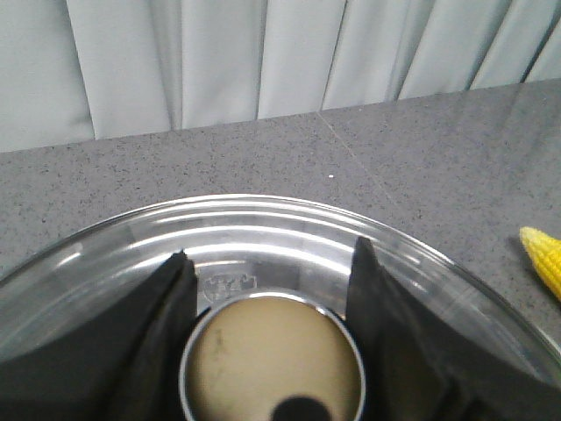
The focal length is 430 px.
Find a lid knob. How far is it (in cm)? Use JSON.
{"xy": [273, 363], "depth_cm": 9.3}
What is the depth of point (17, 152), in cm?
44.1
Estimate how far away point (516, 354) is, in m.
0.165
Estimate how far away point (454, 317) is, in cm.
17.9
